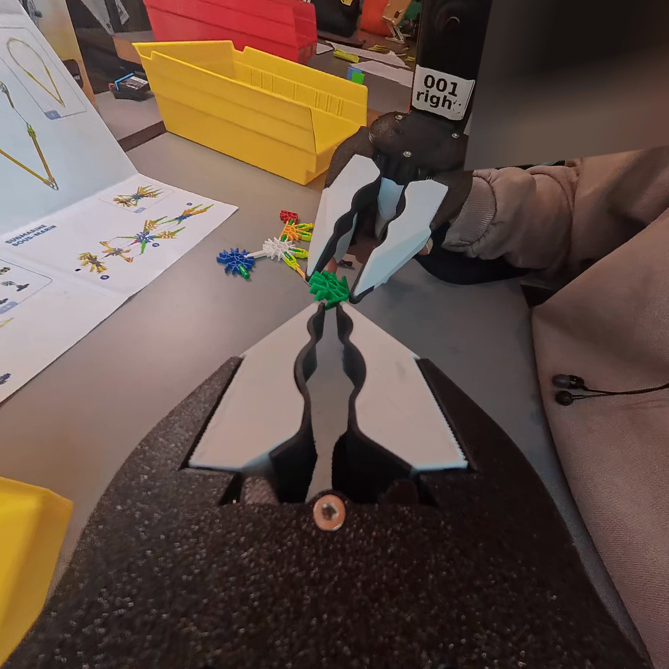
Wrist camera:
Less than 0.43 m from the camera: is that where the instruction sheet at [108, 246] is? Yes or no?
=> Yes.
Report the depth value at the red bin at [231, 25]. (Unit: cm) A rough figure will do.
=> 51 cm.
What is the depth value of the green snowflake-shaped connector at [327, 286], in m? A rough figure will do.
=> 0.16 m.
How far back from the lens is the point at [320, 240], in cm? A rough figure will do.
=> 17 cm.
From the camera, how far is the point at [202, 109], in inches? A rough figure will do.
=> 16 in.
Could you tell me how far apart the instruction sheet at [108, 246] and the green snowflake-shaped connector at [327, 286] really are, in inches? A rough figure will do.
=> 10 in.
